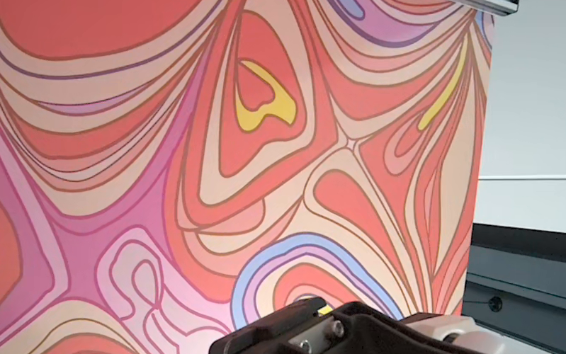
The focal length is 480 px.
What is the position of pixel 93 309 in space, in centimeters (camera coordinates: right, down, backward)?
(-25.7, 17.0, -61.7)

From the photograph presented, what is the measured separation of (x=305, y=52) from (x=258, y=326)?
59.4cm

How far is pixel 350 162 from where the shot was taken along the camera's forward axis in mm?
759

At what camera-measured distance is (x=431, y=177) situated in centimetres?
81.2

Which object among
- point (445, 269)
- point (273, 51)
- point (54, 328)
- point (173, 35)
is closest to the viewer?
point (54, 328)

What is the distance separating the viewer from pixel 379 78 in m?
0.782

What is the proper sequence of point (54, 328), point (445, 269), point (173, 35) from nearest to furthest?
point (54, 328), point (173, 35), point (445, 269)

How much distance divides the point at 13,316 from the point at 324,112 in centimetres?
51.0

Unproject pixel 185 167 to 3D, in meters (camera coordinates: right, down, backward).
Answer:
(-0.137, -0.009, -0.667)

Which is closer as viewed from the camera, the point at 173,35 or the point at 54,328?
the point at 54,328

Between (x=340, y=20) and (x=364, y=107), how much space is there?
126 mm

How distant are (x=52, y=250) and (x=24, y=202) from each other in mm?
67

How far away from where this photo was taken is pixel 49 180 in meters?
0.604

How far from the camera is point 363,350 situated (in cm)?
18.3

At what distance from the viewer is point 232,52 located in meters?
0.699

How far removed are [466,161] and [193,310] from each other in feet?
1.696

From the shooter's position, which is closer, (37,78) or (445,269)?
(37,78)

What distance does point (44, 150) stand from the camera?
60.4 cm

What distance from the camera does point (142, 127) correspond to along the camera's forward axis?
25.51 inches

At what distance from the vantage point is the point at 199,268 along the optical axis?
0.670 meters

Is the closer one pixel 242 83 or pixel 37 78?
pixel 37 78

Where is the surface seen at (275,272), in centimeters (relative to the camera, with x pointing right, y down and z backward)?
(-1.2, 13.8, -71.1)

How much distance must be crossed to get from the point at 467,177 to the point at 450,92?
137 millimetres
